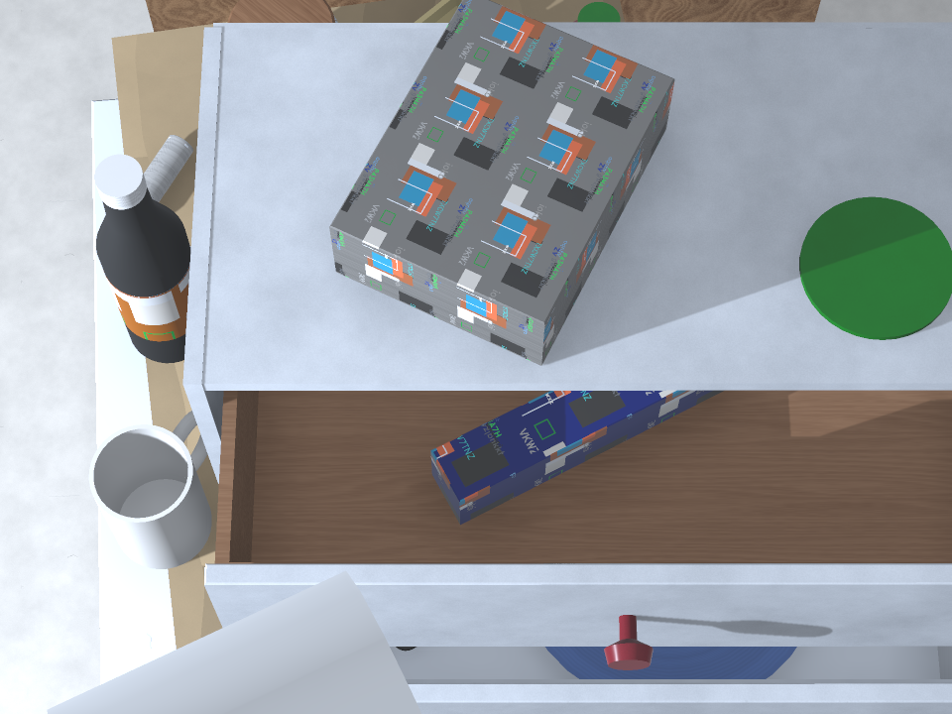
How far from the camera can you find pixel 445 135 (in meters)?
1.130

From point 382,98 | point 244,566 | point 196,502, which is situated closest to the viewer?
point 244,566

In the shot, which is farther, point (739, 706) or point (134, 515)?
point (134, 515)

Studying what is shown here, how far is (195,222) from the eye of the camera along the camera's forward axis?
1.174 meters

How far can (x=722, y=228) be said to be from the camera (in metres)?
1.173

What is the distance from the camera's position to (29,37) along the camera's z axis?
2.668m

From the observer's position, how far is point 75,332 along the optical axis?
2506 mm

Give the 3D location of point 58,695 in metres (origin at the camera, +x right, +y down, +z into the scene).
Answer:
(-0.477, 0.386, 2.331)

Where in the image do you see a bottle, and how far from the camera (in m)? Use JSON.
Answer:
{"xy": [144, 260], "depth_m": 1.327}

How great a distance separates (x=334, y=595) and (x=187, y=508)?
69.1 centimetres

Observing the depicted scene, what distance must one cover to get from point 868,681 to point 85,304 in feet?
4.852

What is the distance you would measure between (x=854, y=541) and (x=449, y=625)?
25.9 cm

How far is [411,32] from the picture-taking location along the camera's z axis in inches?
48.19

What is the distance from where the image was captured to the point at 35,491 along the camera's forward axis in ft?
7.960

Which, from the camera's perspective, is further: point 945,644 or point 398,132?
point 945,644

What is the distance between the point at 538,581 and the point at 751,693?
0.198m

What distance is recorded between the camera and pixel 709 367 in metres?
1.140

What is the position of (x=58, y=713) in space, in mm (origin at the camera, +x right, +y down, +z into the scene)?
(-134, 114, 654)
